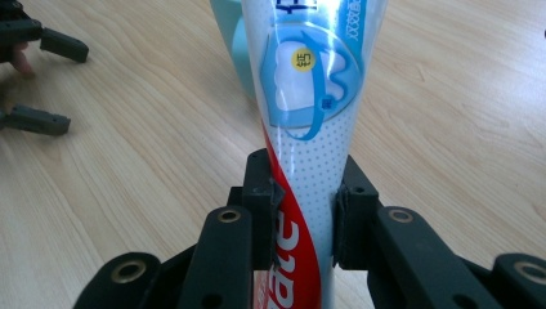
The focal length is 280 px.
How far away does pixel (x=375, y=218) sit from the point where this was shot, in millimetres?
Answer: 73
What's the straight distance from the tube seen at (x=307, y=116) over to pixel (x=531, y=43), in millimetres?
Answer: 311
i need the depth for the tube seen at (x=307, y=116)
Answer in millimetres.
Answer: 74
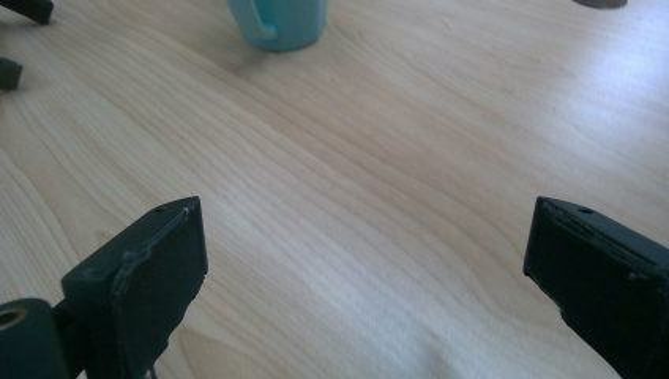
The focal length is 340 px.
How far away does pixel (x=456, y=86) sit from the point where this was shot, in millimetres?
Answer: 236
What's the straight distance from the mug seen at (x=281, y=22) over to pixel (x=56, y=43), in millimetres?
Answer: 203
i need the depth for pixel (x=433, y=108)
Answer in millimetres.
Answer: 224
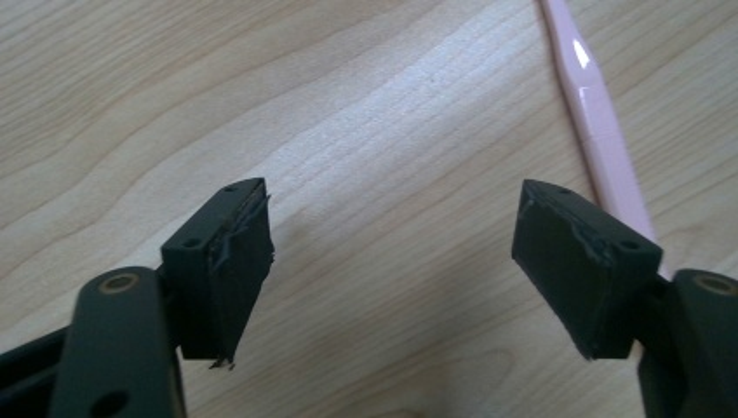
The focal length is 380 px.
How far away does pixel (x=589, y=157) sit from the point where this was shot, in millimetres?
Answer: 134
What's the straight distance from pixel (x=274, y=121) over to the toothbrush seen at (x=601, y=131), in millimetres?
Answer: 116
i need the depth for the toothbrush seen at (x=601, y=131)
Answer in millimetres.
Answer: 133
